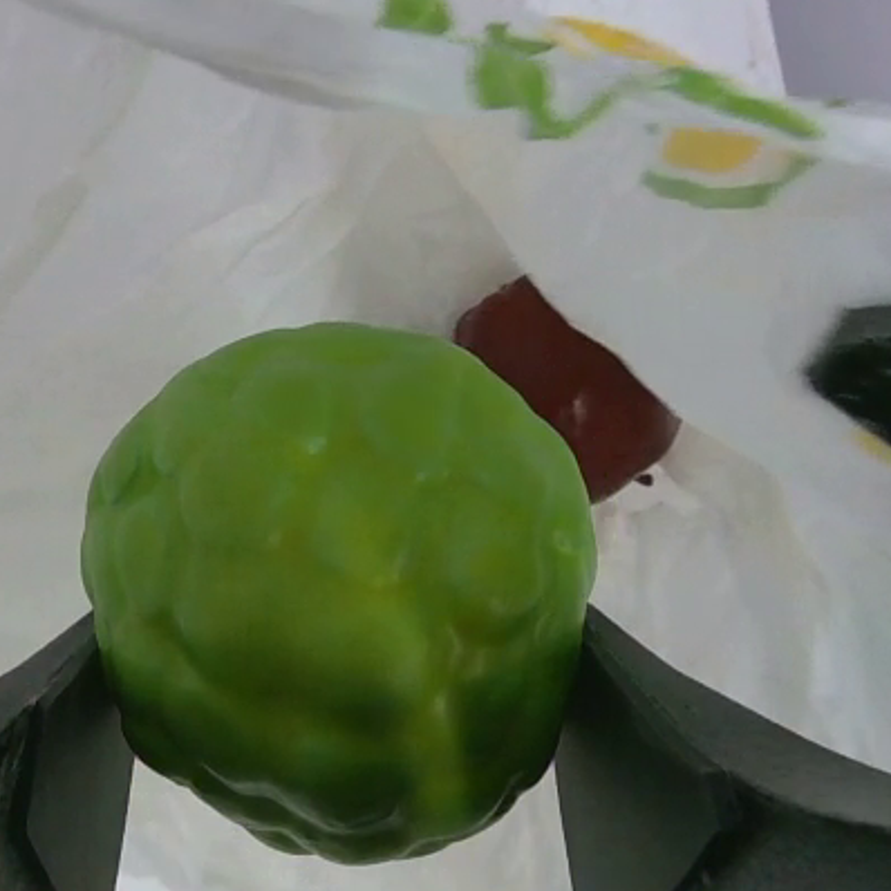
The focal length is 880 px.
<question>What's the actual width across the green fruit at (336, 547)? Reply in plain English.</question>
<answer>The breadth of the green fruit at (336, 547) is about 6.5 centimeters.</answer>
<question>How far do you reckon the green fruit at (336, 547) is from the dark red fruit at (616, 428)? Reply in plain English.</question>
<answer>The actual distance between the green fruit at (336, 547) and the dark red fruit at (616, 428) is close to 21.8 centimeters.</answer>
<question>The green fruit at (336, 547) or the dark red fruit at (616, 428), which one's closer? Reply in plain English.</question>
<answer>Weighing the dark red fruit at (616, 428) against the green fruit at (336, 547) for camera distance, the nearer is the green fruit.</answer>
